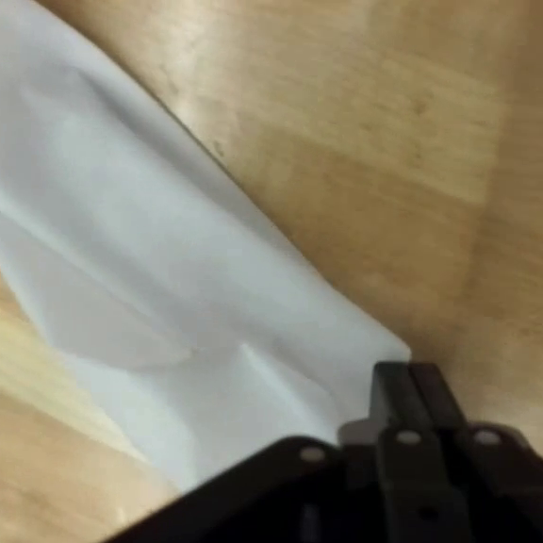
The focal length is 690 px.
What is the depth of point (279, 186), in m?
0.178
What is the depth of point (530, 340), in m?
0.172
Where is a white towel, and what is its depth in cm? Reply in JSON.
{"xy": [218, 350], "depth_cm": 18.9}
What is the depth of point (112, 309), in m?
0.193
